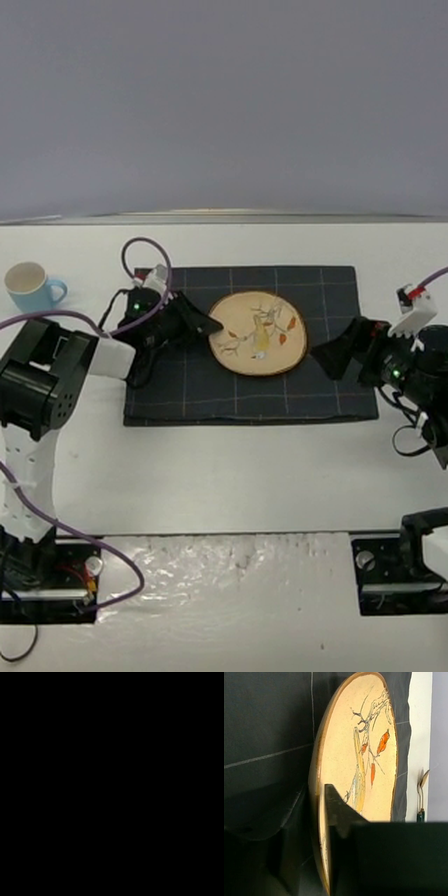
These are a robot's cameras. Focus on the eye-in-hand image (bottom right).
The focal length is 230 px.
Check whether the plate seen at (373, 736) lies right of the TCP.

yes

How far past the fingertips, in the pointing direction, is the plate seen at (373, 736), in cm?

9.4 cm or so.

